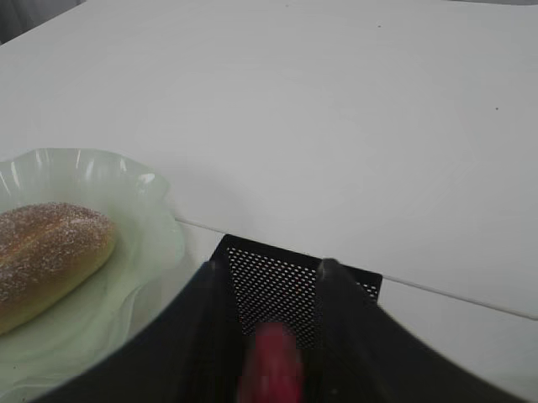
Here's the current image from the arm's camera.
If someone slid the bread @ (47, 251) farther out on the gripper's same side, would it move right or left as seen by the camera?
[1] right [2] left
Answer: [2] left
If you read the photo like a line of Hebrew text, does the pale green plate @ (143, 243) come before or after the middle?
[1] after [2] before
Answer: [1] after
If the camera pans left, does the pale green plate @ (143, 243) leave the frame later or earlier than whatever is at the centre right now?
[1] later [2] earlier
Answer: [1] later
